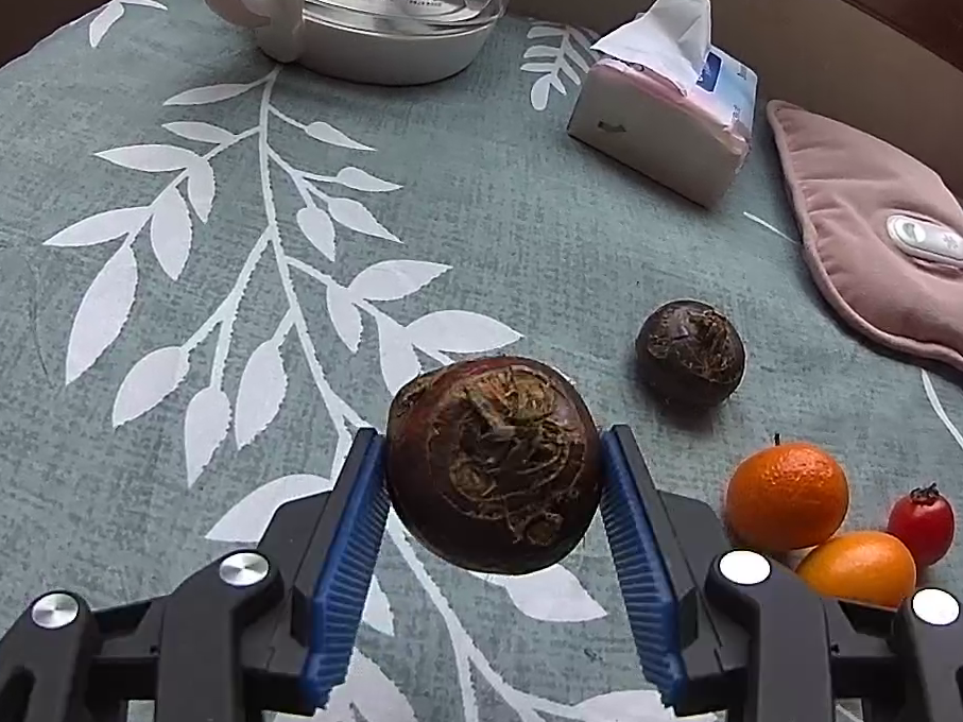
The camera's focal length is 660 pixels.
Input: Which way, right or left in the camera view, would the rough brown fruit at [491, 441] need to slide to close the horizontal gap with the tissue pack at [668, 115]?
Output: right
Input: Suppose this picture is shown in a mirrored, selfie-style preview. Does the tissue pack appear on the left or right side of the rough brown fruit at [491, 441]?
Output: left
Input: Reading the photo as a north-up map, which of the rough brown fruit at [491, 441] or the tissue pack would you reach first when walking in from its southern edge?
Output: the rough brown fruit
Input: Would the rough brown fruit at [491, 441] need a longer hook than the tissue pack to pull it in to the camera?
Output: no
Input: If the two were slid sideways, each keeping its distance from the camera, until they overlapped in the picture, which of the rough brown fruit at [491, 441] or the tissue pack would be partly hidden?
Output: the tissue pack
